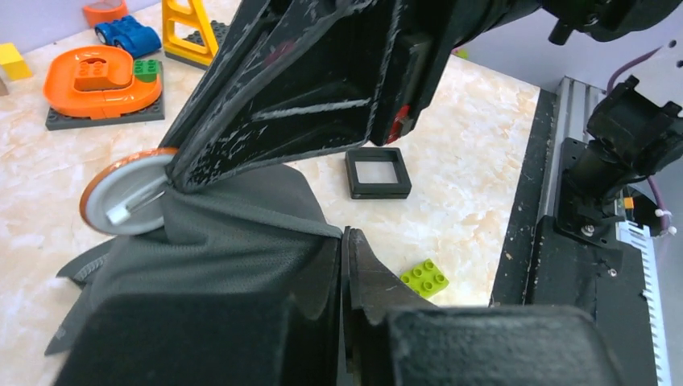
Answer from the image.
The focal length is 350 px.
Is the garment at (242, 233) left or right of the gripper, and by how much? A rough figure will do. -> Left 4 centimeters
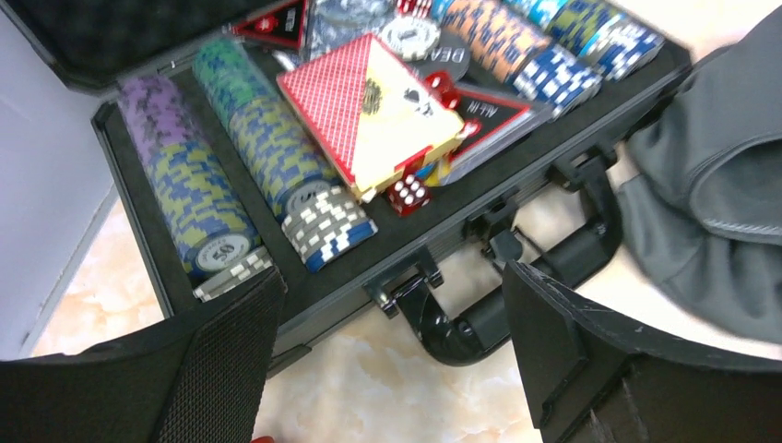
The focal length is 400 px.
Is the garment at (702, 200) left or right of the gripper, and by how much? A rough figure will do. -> Right 17 centimeters
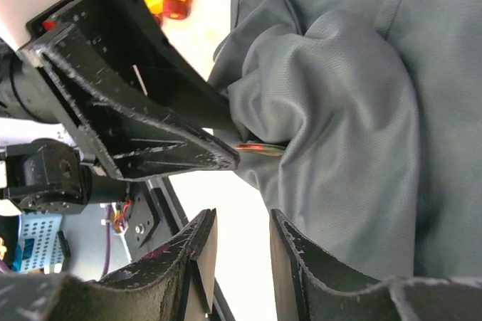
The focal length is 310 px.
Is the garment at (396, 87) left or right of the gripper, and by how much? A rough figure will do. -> Right 8 centimeters
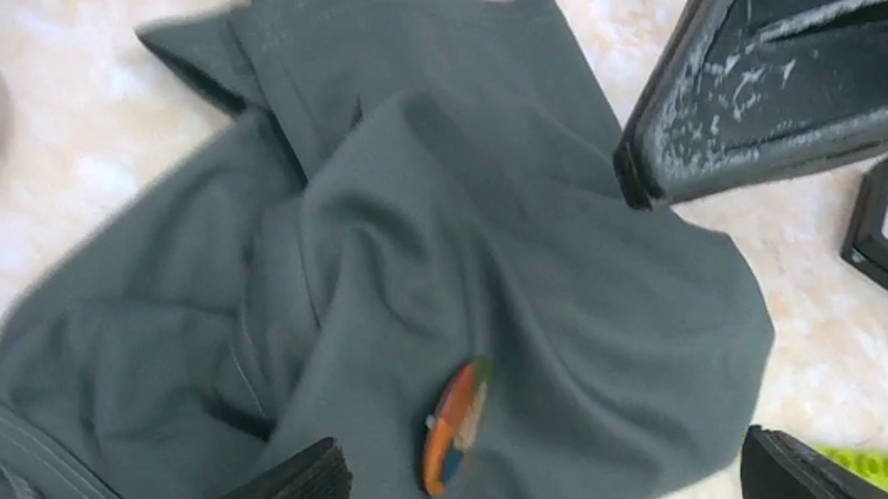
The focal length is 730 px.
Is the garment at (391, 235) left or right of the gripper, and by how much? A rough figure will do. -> Left 4 centimeters
